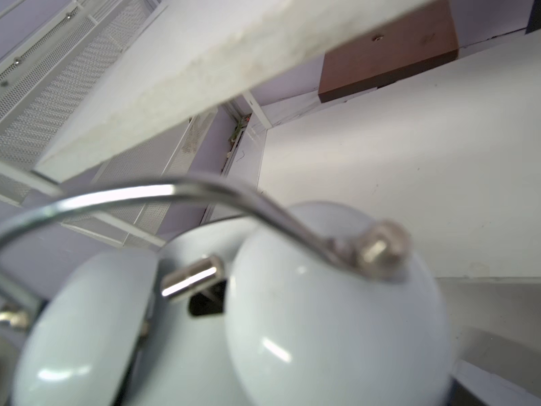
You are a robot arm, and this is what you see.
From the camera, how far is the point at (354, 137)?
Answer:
Around 0.241 metres.
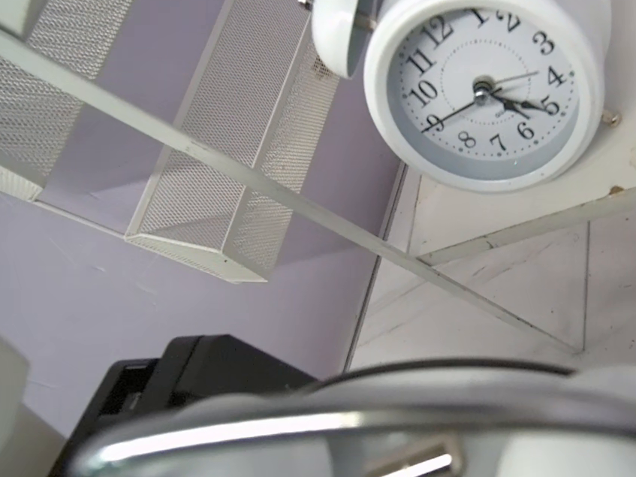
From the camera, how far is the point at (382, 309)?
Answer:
Around 0.555 metres.
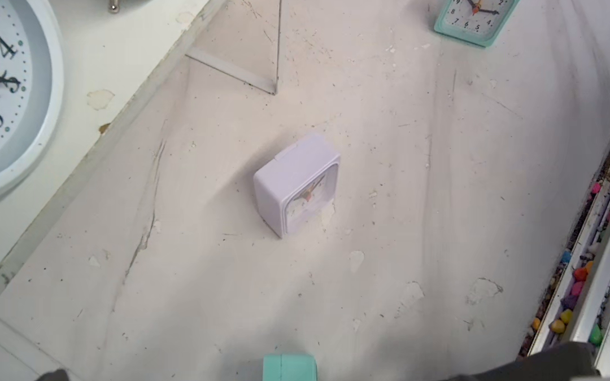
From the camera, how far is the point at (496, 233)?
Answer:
Around 0.335 metres.
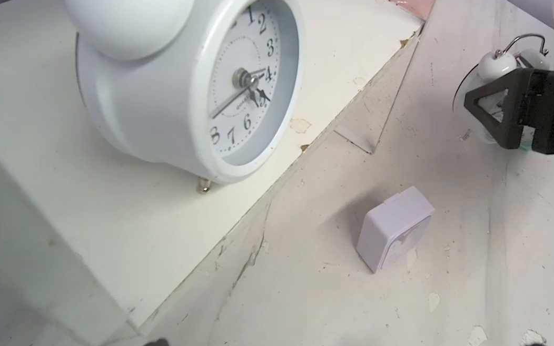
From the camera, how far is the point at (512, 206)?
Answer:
Around 0.375 metres.
